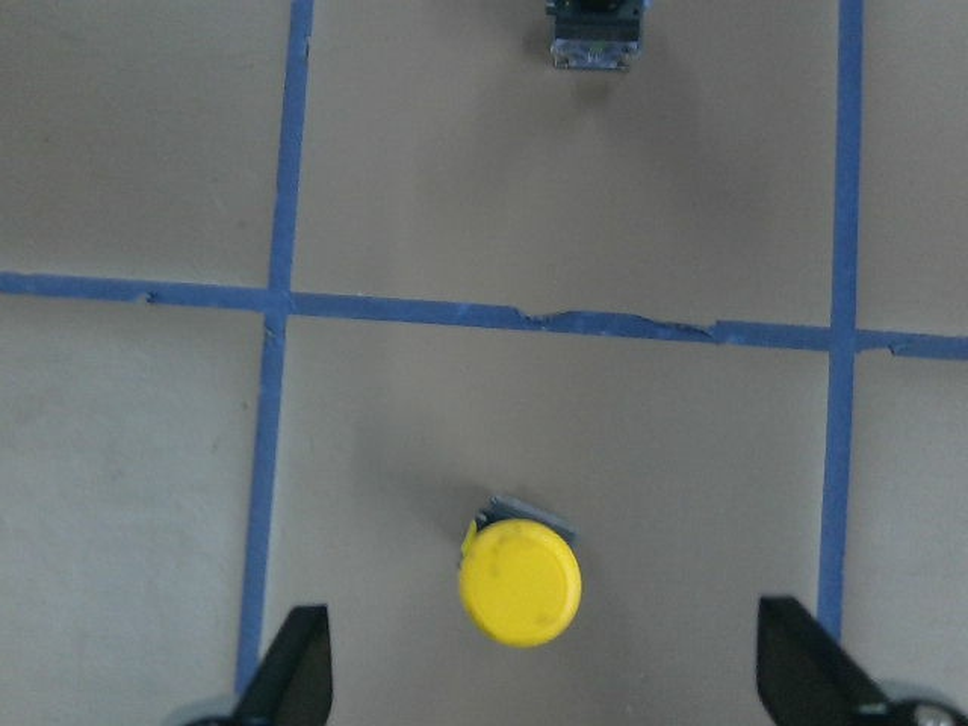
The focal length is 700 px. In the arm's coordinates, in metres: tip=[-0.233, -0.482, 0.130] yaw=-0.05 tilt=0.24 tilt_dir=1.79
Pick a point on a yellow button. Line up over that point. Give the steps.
Yellow button: pixel (519, 567)
Where the gripper would land: (538, 570)
Error right in the picture: about -0.006 m
Error up in the picture: about 0.001 m
Picture right, in the arm's axes = (cos(yaw), sin(yaw)) = (cos(-0.05), sin(-0.05)) = (0.999, -0.050)
Picture up, in the arm's axes = (-sin(yaw), cos(yaw)) = (0.050, 0.999)
Move = error right * picture right + error up * picture up = -0.006 * (0.999, -0.050) + 0.001 * (0.050, 0.999) = (-0.006, 0.001) m
New position = tip + move = (-0.233, -0.482) + (-0.006, 0.001) = (-0.239, -0.481) m
Distance to move = sqrt((-0.006)^2 + 0.001^2) = 0.006 m
Lined up before the move (within 0.02 m)? 0.006 < 0.02, so yes
